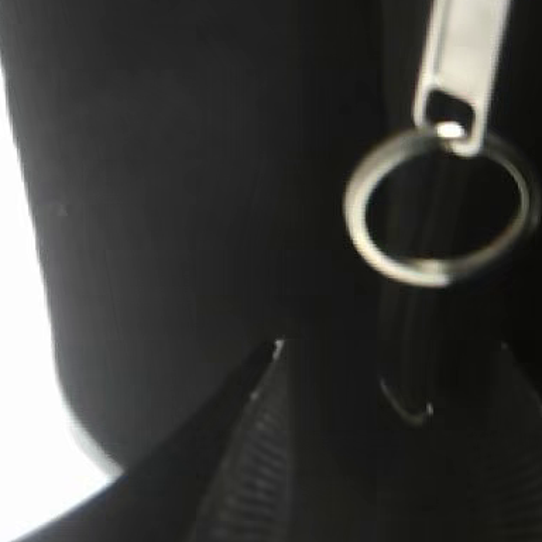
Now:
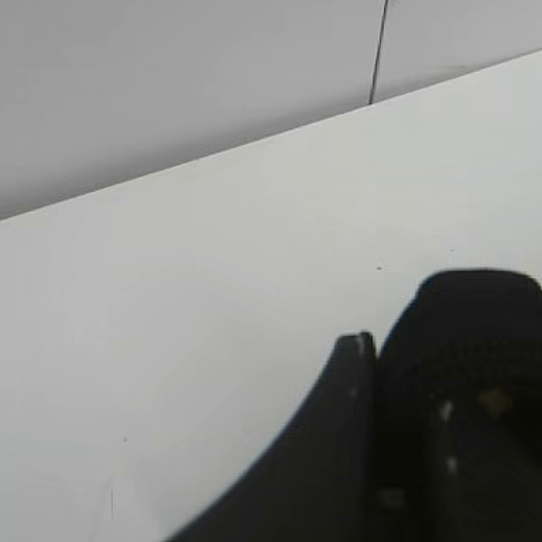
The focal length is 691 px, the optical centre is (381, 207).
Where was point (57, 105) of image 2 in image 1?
out of view
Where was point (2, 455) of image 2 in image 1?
out of view
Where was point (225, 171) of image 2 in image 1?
out of view
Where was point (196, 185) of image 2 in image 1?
out of view
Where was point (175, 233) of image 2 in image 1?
out of view
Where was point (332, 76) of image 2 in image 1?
out of view
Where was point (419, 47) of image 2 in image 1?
out of view
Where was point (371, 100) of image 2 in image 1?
out of view
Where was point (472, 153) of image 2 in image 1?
out of view
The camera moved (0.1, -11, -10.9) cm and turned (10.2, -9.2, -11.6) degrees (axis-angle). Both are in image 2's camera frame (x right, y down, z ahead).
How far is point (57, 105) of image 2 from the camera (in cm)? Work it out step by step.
Match in image 1: out of view, so can't triangulate
Estimated depth ≈ 43.9 cm
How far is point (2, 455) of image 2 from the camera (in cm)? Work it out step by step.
Match in image 1: out of view, so can't triangulate
Estimated depth ≈ 29.7 cm
